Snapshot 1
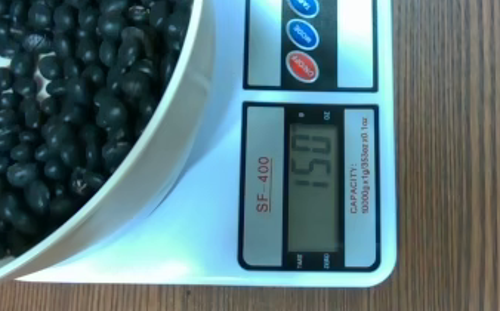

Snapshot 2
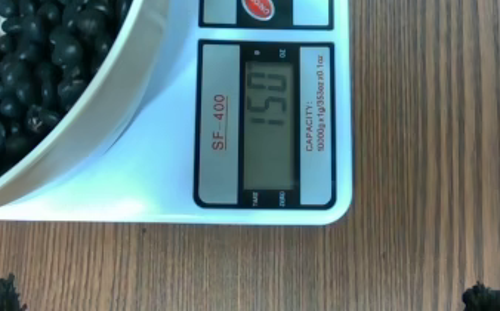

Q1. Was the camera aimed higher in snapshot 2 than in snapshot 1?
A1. no

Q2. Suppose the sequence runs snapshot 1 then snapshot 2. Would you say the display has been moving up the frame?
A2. yes

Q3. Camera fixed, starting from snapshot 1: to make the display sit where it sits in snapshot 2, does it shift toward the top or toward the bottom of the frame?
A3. toward the top

